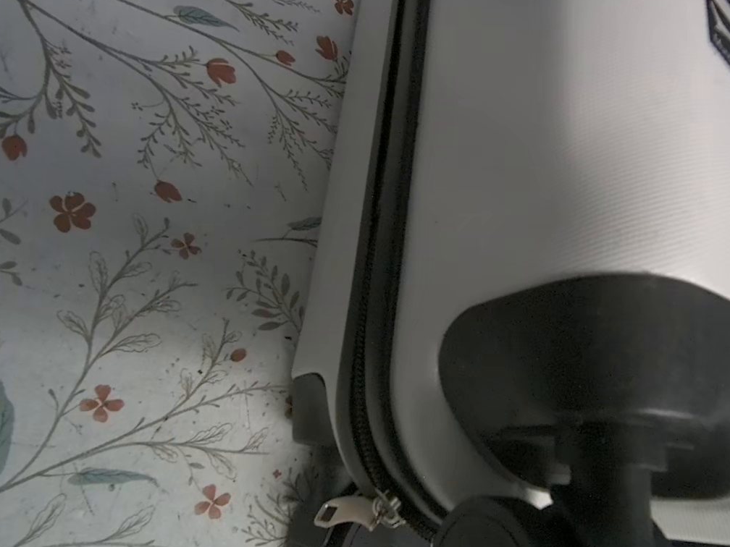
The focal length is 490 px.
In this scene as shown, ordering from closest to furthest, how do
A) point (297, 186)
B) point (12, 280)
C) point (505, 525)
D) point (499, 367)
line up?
point (505, 525), point (499, 367), point (12, 280), point (297, 186)

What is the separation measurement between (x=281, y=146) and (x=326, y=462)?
16.9cm

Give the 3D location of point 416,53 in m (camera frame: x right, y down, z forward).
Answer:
(0.021, -0.075, 0.184)

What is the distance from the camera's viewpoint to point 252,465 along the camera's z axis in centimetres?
25.0

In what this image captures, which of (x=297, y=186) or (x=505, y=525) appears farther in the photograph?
(x=297, y=186)

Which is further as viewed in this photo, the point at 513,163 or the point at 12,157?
the point at 12,157

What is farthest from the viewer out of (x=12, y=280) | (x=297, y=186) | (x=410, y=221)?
(x=297, y=186)

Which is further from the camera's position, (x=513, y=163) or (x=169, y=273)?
(x=169, y=273)

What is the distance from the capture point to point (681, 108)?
0.117 m

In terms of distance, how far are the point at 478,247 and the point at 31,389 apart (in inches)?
7.54

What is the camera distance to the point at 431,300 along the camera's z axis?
144 millimetres

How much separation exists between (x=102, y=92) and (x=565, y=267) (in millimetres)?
240

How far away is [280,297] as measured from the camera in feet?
0.915

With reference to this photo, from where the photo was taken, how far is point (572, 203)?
0.114 meters

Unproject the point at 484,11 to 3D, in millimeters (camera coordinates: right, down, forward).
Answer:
(39, -78, 156)

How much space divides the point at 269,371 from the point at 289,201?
0.091m

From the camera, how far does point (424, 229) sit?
0.154 metres

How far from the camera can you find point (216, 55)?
29.6 centimetres

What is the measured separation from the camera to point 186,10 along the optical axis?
11.60 inches

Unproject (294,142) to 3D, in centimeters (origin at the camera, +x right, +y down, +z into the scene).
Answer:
(-3.8, -7.1, 30.6)

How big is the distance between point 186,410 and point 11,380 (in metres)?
0.063

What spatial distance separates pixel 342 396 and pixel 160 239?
0.135m

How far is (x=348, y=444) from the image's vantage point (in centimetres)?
16.8
